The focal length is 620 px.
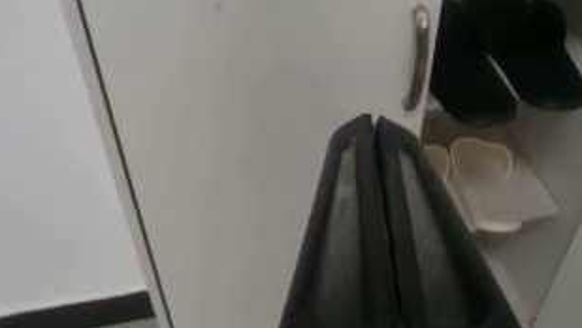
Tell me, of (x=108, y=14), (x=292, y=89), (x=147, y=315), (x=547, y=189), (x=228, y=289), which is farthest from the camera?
(x=147, y=315)

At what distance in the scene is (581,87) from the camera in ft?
1.74

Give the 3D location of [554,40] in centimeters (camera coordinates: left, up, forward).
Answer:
(-25.2, 11.8, 57.7)

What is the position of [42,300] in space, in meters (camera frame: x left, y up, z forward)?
(0.345, -0.190, 0.877)

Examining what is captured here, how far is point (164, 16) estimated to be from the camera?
13.75 inches

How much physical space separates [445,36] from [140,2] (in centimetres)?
33.0

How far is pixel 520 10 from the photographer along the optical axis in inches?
23.67

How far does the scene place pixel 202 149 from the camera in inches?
16.63

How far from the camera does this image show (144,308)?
91.9cm

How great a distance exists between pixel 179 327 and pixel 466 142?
383 millimetres

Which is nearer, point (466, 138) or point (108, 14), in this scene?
point (108, 14)

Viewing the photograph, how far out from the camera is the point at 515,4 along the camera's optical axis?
605 mm

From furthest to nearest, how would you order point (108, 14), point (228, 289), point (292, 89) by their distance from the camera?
1. point (228, 289)
2. point (292, 89)
3. point (108, 14)

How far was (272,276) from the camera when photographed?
21.36 inches

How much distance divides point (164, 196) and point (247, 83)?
108 millimetres

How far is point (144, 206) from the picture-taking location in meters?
0.44

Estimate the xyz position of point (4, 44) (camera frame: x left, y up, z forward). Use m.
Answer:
(0.276, 0.116, 0.610)

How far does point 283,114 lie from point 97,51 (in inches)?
5.00

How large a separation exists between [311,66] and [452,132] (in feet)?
1.30

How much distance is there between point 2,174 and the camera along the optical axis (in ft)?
2.35

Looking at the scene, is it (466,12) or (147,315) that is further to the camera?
(147,315)

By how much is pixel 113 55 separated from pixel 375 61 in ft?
0.54
